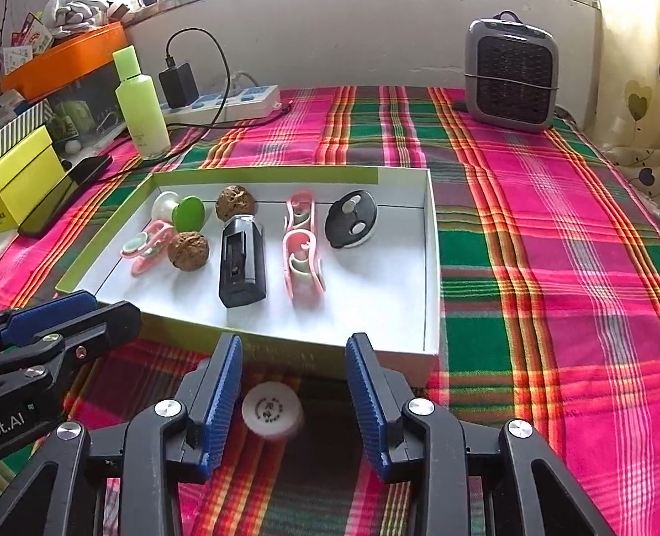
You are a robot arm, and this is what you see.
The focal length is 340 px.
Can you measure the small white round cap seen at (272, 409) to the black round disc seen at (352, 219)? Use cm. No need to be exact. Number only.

13

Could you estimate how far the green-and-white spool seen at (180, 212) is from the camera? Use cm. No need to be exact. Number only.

24

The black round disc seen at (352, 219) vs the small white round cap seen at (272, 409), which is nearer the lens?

small white round cap

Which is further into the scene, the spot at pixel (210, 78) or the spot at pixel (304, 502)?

spot at pixel (210, 78)

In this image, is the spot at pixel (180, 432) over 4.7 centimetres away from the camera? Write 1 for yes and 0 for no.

1

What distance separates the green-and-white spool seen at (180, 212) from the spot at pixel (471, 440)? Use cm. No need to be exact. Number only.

24

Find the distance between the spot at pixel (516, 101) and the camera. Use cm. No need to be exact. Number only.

32

